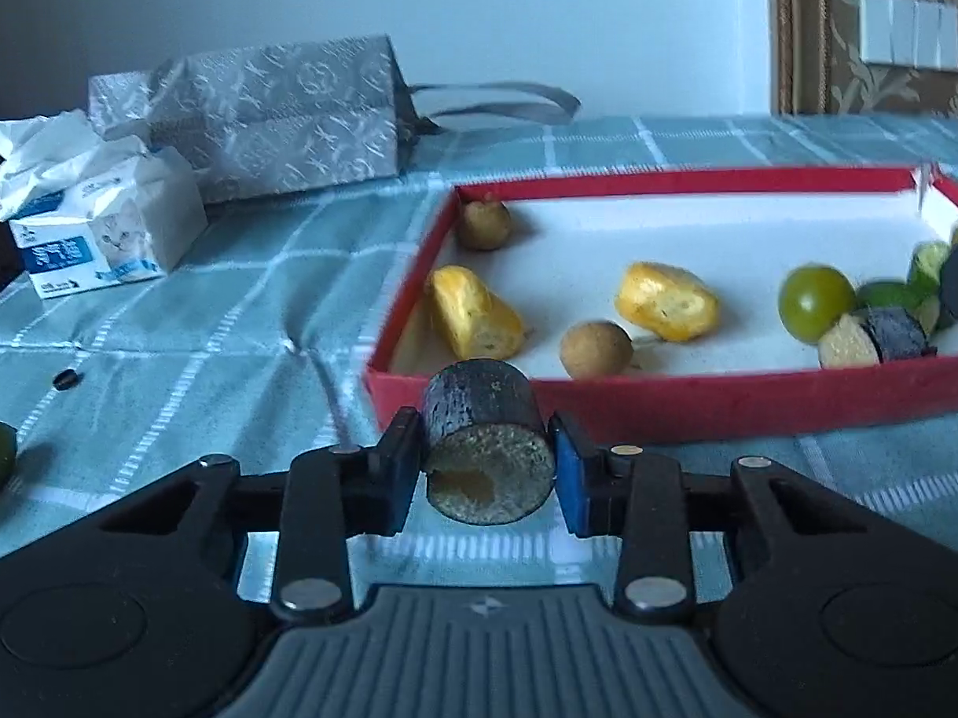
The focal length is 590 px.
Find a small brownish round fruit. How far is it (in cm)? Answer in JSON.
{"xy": [593, 347], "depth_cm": 21.0}
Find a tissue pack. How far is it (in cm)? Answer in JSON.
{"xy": [96, 213], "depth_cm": 33.5}
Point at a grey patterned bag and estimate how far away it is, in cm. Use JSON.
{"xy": [275, 117], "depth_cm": 45.3}
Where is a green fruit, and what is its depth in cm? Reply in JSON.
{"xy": [816, 294], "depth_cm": 21.3}
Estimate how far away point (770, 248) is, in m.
0.302
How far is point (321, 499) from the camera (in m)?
0.081
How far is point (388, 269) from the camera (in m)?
0.335
